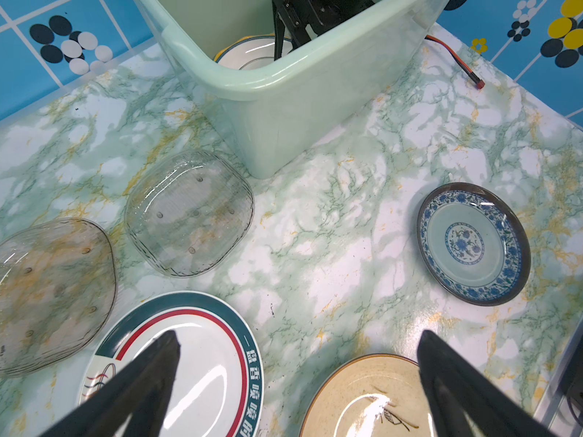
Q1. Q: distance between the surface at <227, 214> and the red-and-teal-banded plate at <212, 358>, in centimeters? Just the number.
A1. 15.8

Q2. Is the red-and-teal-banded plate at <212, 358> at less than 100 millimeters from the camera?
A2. Nope.

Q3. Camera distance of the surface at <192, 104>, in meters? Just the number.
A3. 0.366

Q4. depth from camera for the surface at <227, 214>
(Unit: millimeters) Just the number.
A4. 323

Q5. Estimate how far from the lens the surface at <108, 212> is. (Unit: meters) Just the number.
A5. 0.315

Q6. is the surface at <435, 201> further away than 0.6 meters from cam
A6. Nope.

